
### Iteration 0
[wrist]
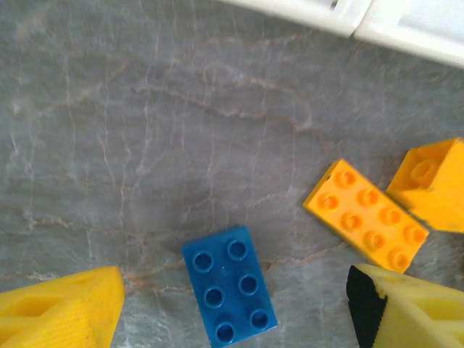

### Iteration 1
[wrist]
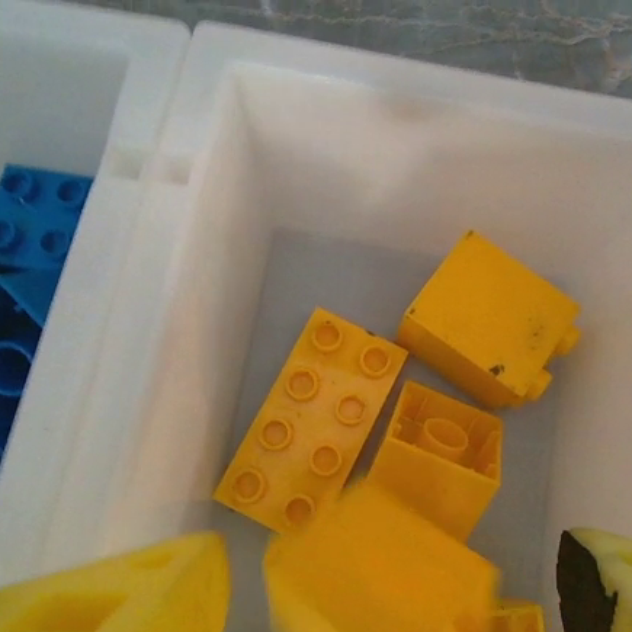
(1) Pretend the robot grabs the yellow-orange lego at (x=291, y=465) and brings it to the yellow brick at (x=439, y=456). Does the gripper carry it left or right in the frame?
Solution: right
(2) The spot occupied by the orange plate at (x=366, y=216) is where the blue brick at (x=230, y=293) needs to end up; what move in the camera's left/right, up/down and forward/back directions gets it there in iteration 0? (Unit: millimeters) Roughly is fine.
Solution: right: 72 mm, up: 31 mm, forward: 23 mm
